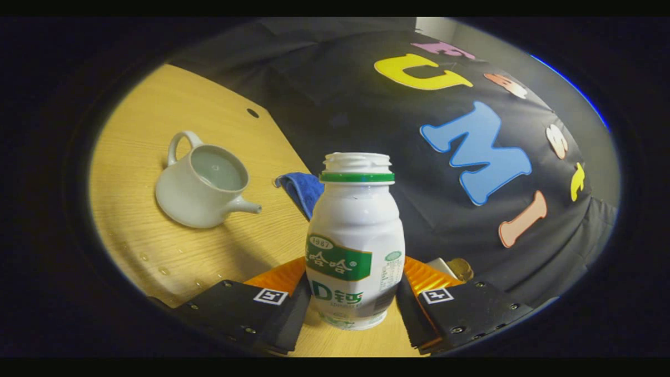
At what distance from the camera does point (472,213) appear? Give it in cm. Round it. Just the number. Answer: 40
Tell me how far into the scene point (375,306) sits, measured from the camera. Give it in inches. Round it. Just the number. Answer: 3
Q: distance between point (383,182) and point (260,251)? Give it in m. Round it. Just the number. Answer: 0.17
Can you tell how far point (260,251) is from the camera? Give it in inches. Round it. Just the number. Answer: 7
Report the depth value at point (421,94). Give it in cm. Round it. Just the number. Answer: 40
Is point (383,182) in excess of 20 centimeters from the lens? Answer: nope
